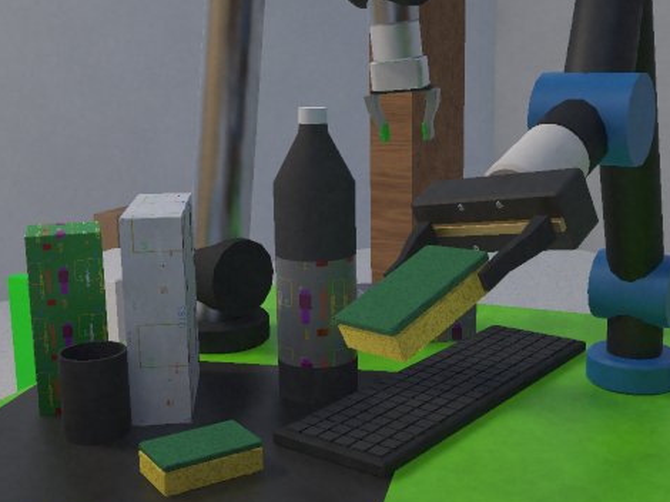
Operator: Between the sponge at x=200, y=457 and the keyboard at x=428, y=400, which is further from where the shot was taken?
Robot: The keyboard
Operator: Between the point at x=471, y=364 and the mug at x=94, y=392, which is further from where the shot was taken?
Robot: The point at x=471, y=364
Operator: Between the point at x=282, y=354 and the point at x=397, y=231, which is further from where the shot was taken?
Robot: The point at x=397, y=231
